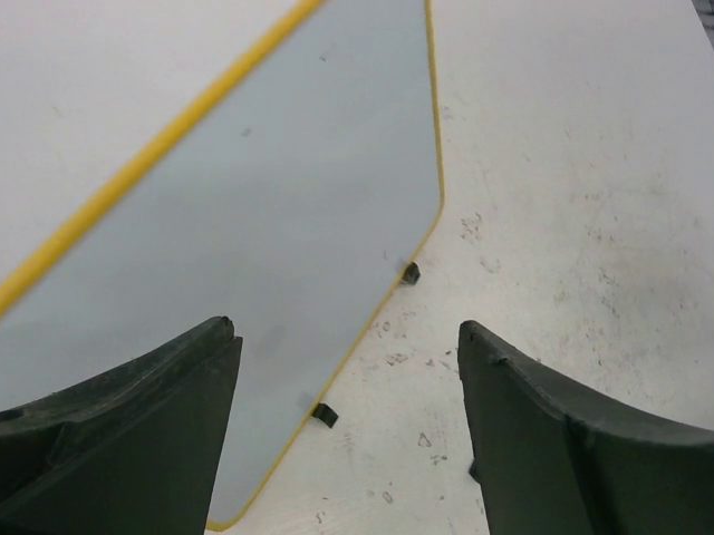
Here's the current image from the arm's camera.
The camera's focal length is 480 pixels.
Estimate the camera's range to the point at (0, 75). 17.5 inches.
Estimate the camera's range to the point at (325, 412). 16.2 inches.
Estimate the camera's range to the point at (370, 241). 15.1 inches.
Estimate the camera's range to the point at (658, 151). 25.4 inches.
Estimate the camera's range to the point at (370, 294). 16.7 inches.
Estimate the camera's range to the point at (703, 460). 1.7 inches.
